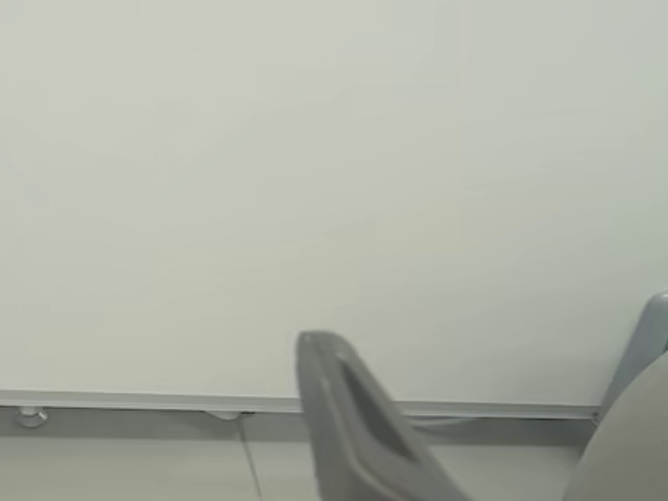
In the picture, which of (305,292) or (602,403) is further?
(602,403)

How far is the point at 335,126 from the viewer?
2.431ft

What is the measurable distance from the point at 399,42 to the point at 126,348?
0.40 metres

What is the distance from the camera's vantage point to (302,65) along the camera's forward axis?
2.300 ft

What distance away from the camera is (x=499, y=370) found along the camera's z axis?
3.144ft

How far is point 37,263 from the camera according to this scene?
707mm

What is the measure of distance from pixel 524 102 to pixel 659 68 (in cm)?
13.6

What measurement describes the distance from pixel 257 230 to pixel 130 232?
4.93 inches

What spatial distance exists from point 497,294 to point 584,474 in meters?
0.23

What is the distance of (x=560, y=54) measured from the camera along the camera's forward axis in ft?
2.57

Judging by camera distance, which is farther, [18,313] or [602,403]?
[602,403]

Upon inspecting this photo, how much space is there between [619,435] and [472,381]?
266 mm

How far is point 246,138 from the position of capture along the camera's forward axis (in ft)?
2.35

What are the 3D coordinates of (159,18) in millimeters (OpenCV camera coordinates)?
(-144, -195, 636)

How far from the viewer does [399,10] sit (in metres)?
0.71

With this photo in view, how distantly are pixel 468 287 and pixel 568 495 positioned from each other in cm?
23.2

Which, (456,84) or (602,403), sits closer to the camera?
(456,84)

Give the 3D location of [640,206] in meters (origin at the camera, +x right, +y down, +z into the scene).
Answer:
(0.312, -0.046, 0.902)

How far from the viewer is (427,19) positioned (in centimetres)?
72.0

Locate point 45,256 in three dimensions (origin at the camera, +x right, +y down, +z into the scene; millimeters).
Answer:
(-272, 6, 705)

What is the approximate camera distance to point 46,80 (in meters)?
0.63
